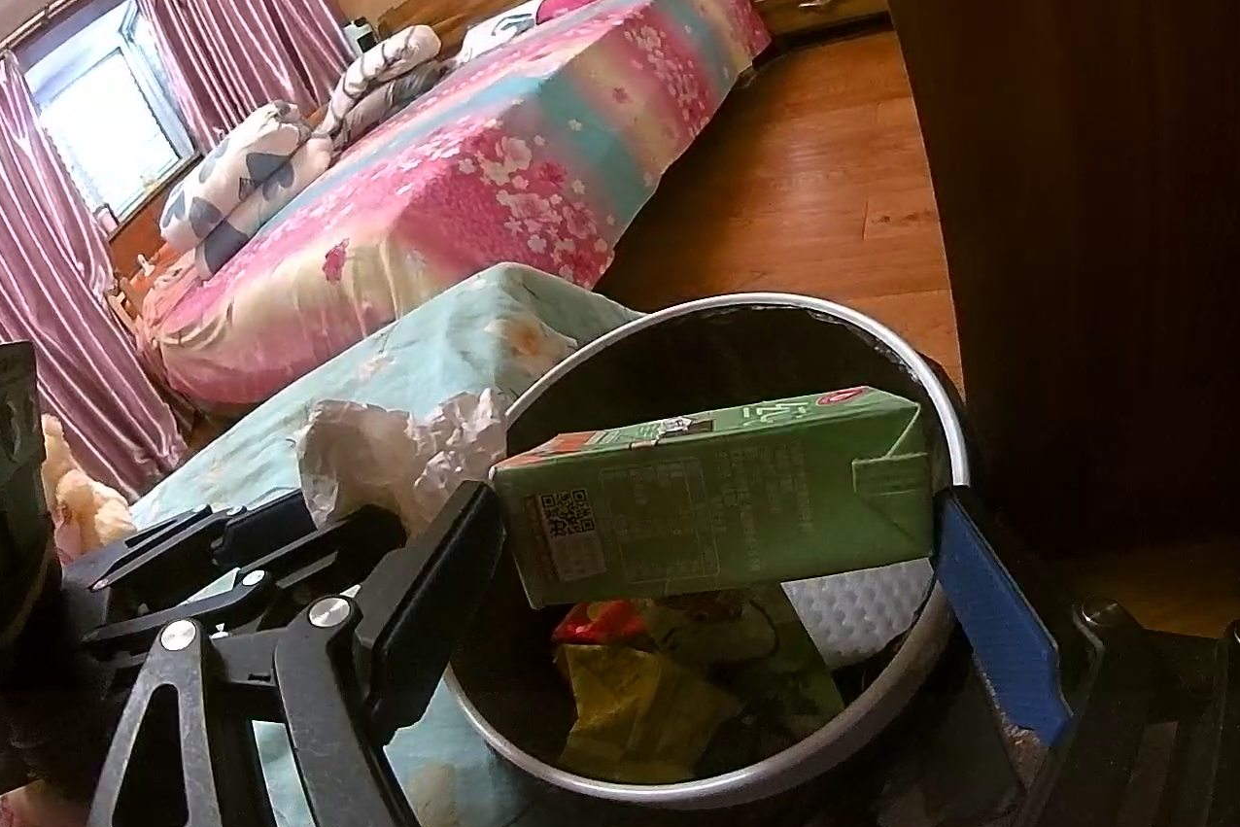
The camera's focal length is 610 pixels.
How broad is the green carton?
[A] 5.3 cm
[B] 3.4 cm
Answer:
B
